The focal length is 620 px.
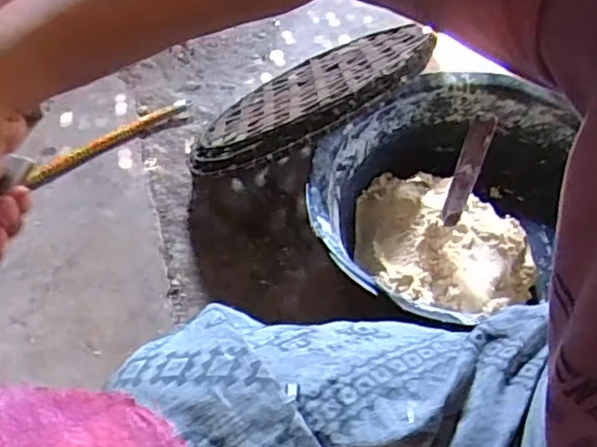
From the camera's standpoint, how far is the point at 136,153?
111.1 cm

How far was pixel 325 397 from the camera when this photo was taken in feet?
1.57

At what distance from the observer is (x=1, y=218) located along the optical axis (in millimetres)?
314

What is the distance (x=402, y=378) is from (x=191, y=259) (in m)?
0.55

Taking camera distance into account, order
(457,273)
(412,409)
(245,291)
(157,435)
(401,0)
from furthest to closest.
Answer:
(245,291) > (457,273) > (412,409) > (157,435) > (401,0)

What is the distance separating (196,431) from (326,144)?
469 mm

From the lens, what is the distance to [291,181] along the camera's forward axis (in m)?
1.03

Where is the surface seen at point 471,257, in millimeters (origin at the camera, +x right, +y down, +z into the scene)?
(221, 43, 798)

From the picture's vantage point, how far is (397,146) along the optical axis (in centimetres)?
95.3

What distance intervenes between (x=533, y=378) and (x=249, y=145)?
0.50m

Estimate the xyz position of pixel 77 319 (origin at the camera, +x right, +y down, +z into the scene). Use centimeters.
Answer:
(-32.1, 14.0, 90.6)

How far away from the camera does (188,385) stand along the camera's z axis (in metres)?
0.49

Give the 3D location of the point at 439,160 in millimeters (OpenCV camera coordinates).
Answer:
(226, -100, 996)

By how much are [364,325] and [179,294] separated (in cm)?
46.3

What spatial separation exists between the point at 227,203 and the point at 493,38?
77.2 cm

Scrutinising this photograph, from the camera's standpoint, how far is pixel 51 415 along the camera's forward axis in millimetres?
397

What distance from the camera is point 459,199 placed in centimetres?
74.7

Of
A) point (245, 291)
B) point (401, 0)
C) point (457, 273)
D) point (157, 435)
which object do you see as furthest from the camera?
point (245, 291)

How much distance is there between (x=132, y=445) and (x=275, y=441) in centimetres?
12.2

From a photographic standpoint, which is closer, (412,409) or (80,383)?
(412,409)

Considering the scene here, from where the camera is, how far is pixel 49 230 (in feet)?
3.29

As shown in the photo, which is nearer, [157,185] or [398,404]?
[398,404]

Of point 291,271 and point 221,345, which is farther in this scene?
point 291,271
